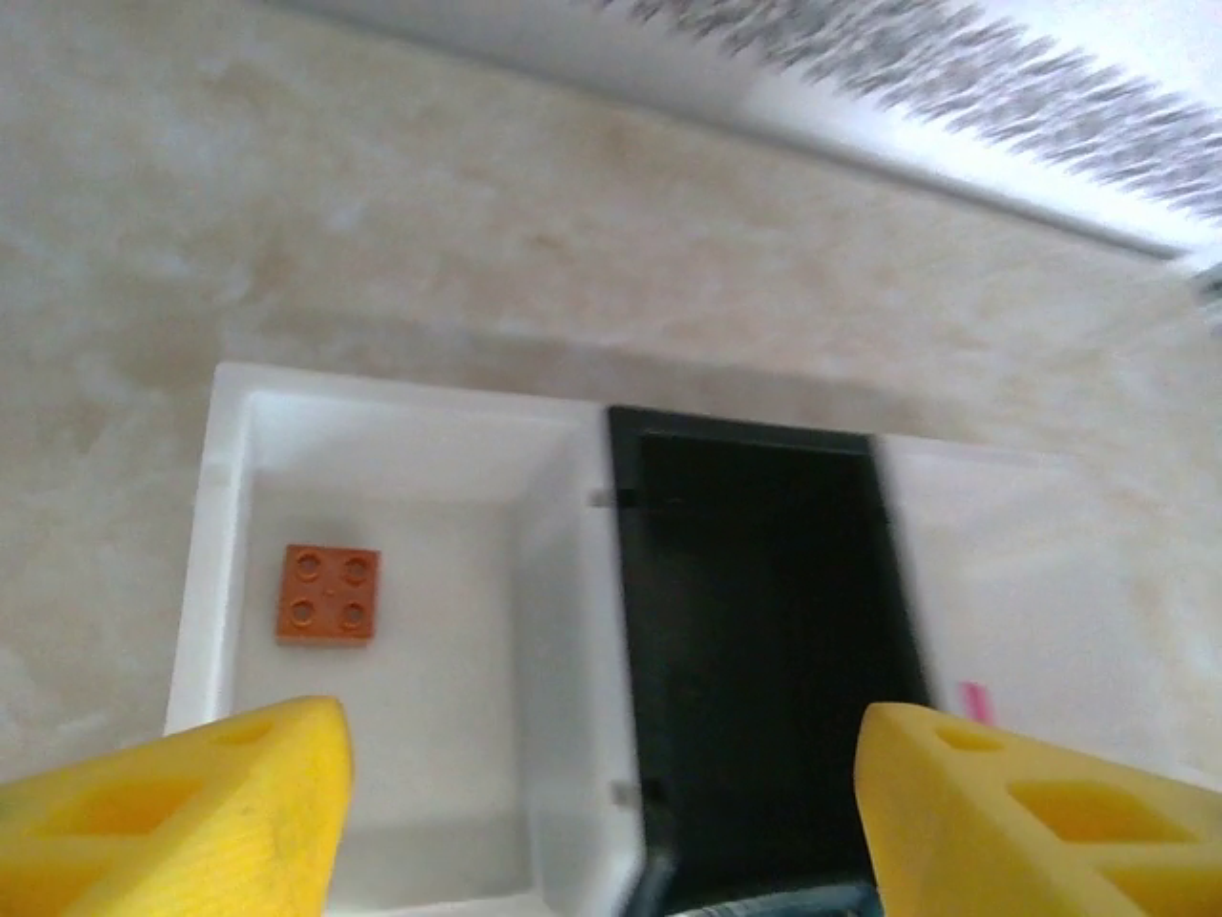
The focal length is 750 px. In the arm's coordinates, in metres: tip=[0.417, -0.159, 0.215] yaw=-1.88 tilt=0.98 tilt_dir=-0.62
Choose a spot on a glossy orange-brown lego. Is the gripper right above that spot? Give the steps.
Glossy orange-brown lego: at (329, 583)
Spot straight below the gripper: (364, 796)
Offset right in the image ≈ -0.024 m
Offset up in the image ≈ 0.067 m
Image right, in the arm's axes = (cos(yaw), sin(yaw)) = (cos(-1.88), sin(-1.88)) = (-0.304, -0.953)
Image up, in the arm's axes = (-sin(yaw), cos(yaw)) = (0.953, -0.304)
Move = offset right × image right + offset up × image up = -0.024 × (-0.304, -0.953) + 0.067 × (0.953, -0.304) = (0.071, 0.003) m
Target = tip + move = (0.417, -0.159) + (0.071, 0.003) = (0.488, -0.156) m
Length of the move = √(0.071² + 0.003²) = 0.071 m
Lined up (within 0.02 m)? 0.071 ≥ 0.02, so no
